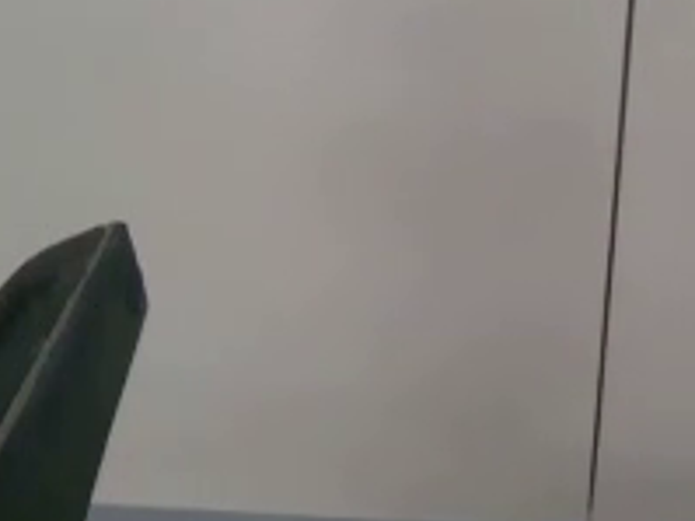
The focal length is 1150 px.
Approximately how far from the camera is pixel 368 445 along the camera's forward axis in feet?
2.29

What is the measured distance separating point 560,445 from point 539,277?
133mm

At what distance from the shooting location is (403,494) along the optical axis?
0.72m

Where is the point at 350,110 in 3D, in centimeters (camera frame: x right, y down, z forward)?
(0.3, -7.1, 54.6)

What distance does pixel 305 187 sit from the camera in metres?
0.58

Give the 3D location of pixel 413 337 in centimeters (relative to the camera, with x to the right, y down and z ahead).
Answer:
(3.8, 4.4, 63.4)

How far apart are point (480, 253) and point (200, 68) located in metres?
0.17

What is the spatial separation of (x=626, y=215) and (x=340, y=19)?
171 mm

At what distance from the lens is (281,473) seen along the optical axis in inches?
28.57

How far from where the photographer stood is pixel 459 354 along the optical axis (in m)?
0.64

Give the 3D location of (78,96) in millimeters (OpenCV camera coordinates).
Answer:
(-129, -79, 570)

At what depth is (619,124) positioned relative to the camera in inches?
20.73

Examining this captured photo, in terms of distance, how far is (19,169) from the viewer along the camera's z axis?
1.985 ft

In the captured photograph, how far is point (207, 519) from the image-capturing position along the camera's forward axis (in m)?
0.85

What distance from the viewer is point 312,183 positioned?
0.58m

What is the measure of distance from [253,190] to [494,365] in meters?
0.17

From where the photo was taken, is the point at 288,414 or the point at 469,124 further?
the point at 288,414

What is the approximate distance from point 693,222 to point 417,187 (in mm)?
140

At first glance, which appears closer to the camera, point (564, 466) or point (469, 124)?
point (469, 124)

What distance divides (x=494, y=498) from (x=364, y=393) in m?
0.12
